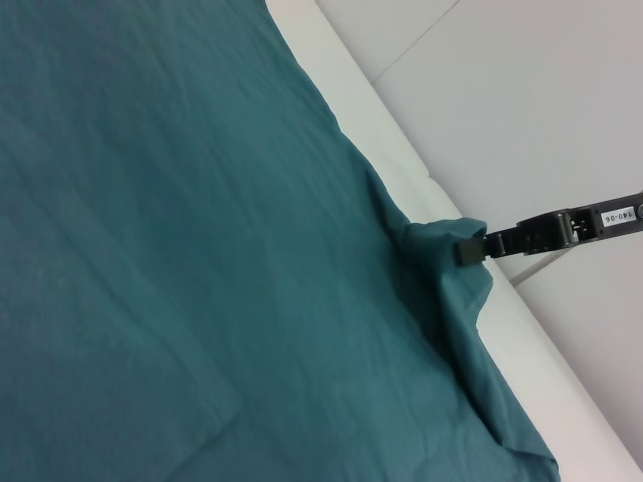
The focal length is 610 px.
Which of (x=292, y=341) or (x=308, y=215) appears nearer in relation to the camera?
(x=292, y=341)

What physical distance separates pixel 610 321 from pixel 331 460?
0.59m

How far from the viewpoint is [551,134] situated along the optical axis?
809 mm

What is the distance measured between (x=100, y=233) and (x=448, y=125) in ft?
2.28

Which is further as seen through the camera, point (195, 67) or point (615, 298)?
point (615, 298)

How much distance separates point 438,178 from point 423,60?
17.9cm

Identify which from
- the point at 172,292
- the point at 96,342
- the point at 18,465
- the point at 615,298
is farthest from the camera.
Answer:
the point at 615,298

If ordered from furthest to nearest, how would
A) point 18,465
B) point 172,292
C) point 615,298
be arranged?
point 615,298 > point 172,292 > point 18,465

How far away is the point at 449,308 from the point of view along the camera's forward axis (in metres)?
0.50

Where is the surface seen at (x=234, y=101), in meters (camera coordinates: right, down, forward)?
(-0.064, -0.115, 0.491)

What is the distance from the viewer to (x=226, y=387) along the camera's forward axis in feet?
0.91

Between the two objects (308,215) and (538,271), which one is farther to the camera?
(538,271)

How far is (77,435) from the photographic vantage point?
0.21 m

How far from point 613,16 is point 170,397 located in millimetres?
763

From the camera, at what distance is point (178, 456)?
234 millimetres

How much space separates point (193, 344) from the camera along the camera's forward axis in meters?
0.28

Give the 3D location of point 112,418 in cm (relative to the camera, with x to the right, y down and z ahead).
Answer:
(-7.3, 6.3, 22.2)

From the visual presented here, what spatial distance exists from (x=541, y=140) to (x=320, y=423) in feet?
2.06

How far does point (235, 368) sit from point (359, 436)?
0.09 meters

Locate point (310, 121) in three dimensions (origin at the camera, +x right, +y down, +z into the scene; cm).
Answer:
(-0.4, -12.0, 59.1)

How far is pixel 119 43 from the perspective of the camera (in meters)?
0.41

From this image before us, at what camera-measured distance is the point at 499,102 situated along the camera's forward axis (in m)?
0.85

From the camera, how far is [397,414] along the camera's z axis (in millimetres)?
374
